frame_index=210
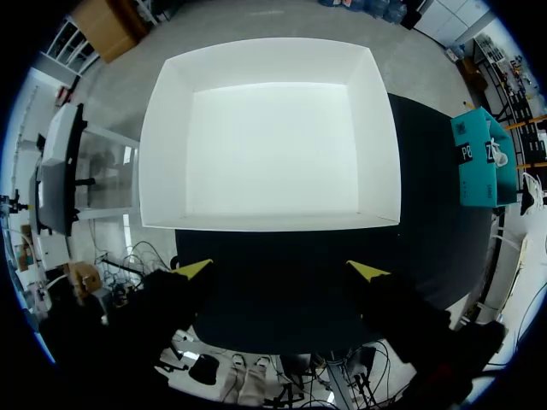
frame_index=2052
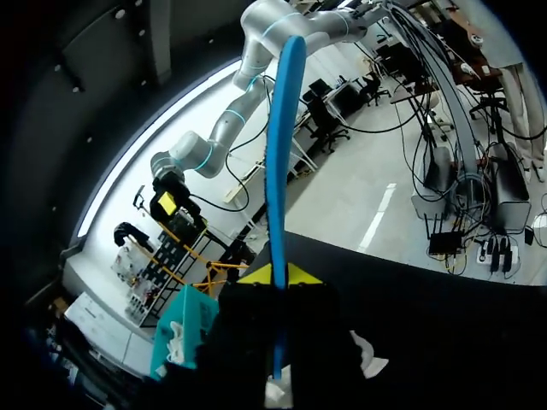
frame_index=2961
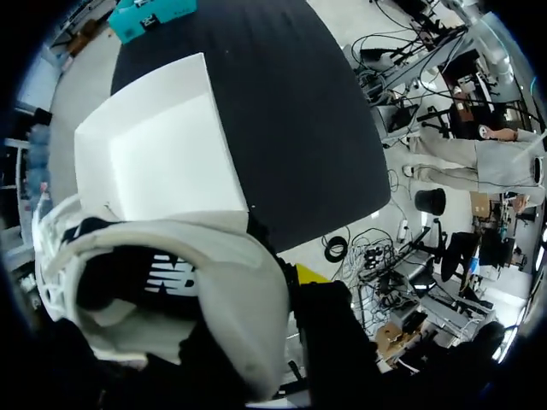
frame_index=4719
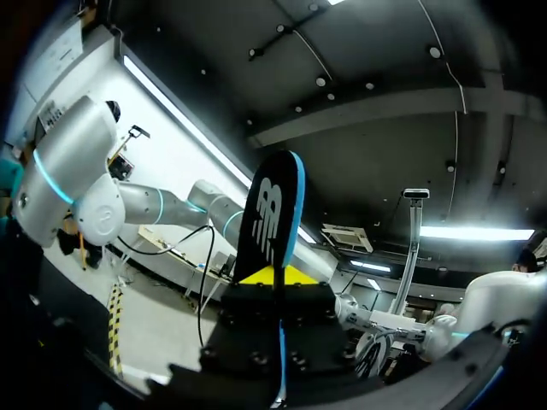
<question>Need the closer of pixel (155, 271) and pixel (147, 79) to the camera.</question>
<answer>pixel (147, 79)</answer>
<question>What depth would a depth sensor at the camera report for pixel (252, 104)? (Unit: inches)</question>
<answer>104.6</answer>
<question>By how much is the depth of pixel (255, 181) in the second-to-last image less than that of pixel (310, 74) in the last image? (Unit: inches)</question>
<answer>56.4</answer>
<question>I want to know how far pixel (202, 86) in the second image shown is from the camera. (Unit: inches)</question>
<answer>96.2</answer>
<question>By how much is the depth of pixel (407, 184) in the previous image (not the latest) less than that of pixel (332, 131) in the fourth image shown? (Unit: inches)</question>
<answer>42.2</answer>
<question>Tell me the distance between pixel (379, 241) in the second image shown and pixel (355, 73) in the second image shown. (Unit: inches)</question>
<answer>163.4</answer>
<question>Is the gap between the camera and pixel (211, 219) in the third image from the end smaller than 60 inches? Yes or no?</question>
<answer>no</answer>
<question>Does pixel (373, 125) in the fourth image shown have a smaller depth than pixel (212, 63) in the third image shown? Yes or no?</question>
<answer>no</answer>
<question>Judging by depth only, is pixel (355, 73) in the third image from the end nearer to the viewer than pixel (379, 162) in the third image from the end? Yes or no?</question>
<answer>no</answer>
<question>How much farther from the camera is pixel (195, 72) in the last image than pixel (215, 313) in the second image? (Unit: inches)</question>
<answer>70.1</answer>
